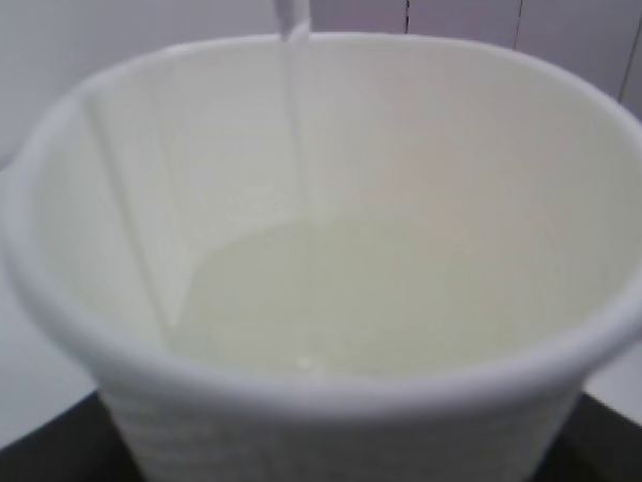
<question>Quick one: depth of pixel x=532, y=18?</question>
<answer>2.04 m</answer>
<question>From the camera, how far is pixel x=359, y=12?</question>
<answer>1.93 m</answer>
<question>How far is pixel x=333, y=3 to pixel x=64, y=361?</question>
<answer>1.84 m</answer>
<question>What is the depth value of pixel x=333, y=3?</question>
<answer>1.90 m</answer>
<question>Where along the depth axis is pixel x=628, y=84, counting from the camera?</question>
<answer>2.22 m</answer>
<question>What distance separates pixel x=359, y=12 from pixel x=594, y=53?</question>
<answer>1.01 m</answer>
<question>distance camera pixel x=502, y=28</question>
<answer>2.05 m</answer>
